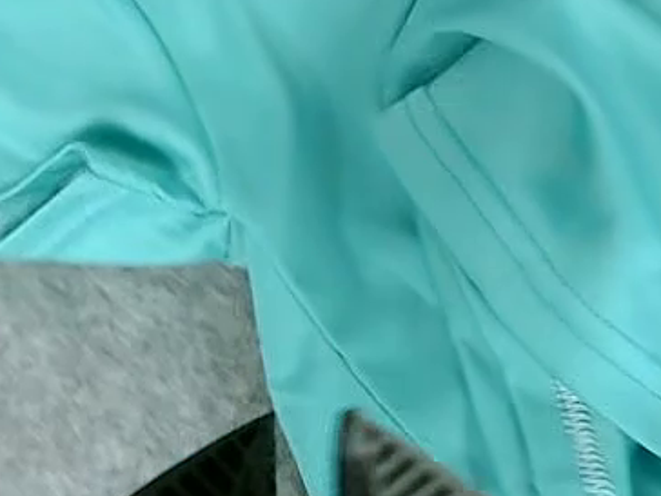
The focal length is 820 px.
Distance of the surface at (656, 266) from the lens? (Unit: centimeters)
18.7
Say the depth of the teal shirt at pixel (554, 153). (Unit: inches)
7.7
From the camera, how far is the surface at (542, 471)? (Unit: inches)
7.3
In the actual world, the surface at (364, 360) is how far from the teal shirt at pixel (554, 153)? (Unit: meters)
0.065
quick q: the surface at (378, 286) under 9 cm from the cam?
No.
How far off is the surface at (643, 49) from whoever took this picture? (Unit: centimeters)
19.6
